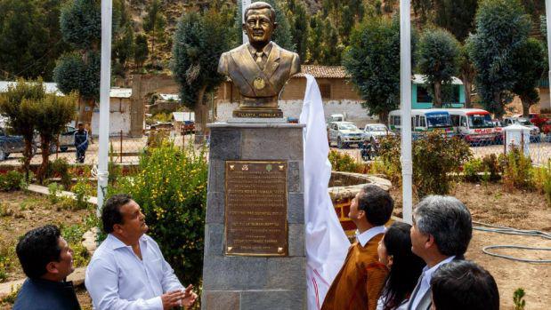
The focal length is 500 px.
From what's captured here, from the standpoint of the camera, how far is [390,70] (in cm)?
2769

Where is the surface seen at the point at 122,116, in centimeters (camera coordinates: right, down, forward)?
(-992, -248, 3266)

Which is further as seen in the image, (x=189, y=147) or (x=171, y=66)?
(x=171, y=66)

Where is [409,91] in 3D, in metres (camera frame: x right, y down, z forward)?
(1.55, -0.73, 5.85)

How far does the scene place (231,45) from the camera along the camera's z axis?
28.6 meters

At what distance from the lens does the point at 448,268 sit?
5.91 feet

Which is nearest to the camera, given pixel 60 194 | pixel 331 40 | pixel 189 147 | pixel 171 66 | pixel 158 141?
pixel 189 147

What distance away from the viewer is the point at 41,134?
1166 cm

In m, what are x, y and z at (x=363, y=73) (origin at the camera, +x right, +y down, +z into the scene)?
(4.98, -4.63, 28.52)

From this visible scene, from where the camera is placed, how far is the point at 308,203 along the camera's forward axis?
12.9ft

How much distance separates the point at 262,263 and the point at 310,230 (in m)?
0.44

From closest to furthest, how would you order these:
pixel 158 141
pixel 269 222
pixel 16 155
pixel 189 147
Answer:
pixel 269 222 → pixel 189 147 → pixel 158 141 → pixel 16 155

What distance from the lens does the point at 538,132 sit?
23.1 m

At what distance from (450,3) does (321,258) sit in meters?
45.9

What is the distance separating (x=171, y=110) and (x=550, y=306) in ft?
142

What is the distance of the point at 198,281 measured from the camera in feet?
15.8

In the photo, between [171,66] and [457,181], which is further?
[171,66]

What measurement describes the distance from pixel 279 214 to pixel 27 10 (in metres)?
47.6

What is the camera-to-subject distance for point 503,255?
22.1 ft

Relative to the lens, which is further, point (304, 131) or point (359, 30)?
point (359, 30)

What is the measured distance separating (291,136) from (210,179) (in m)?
0.71

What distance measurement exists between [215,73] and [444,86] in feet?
49.5

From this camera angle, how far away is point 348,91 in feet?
117
